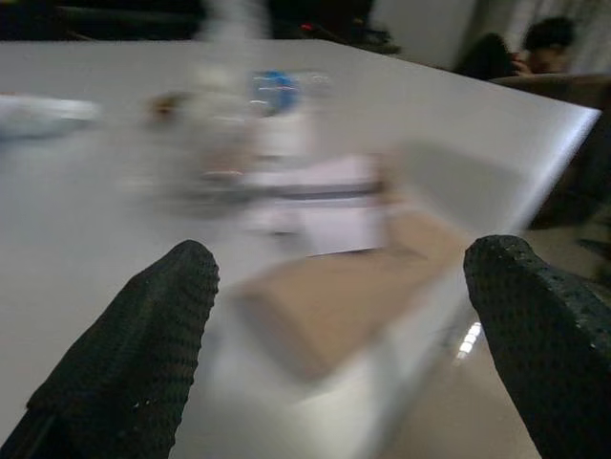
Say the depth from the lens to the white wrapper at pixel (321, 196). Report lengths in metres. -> 0.260
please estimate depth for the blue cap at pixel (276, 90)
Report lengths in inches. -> 15.6
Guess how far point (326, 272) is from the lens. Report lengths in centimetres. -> 21.1
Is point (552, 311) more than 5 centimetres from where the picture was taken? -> Yep.
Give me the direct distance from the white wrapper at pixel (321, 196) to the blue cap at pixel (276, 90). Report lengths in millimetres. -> 185
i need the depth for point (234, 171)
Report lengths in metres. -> 0.256
